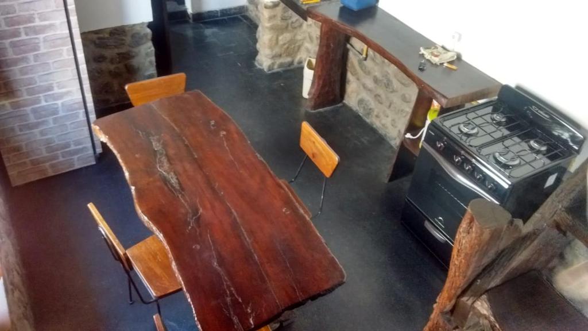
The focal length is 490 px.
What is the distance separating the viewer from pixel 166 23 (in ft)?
13.3

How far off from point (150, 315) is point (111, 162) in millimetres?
1329

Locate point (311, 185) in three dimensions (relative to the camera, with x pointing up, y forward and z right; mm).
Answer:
(-145, 3516, 125)

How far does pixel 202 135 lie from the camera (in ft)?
8.48

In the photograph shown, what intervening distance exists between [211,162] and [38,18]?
1.39 m

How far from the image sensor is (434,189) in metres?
2.88

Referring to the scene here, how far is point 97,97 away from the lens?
3.98 meters

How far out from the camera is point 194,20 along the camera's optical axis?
17.5 ft

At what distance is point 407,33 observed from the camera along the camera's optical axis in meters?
3.38

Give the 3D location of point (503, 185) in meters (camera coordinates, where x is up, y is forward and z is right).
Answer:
(-0.10, 2.39, 1.02)

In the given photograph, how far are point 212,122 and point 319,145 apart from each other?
60cm

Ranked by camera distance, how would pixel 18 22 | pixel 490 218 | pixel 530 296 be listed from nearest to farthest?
1. pixel 490 218
2. pixel 530 296
3. pixel 18 22

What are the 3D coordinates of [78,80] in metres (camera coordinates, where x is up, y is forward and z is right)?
(0.54, 3.14, -1.37)

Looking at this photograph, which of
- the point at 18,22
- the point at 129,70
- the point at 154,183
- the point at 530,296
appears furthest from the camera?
the point at 129,70

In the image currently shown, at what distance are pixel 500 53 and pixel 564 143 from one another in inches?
25.6

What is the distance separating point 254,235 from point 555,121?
66.5 inches

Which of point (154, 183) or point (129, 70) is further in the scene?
point (129, 70)

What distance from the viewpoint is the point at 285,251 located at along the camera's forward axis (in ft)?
6.79

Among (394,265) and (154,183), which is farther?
(394,265)

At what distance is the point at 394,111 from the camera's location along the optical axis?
12.6ft

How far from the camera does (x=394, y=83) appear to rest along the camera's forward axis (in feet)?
12.3

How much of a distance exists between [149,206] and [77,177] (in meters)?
1.53

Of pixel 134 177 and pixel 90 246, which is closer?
pixel 134 177
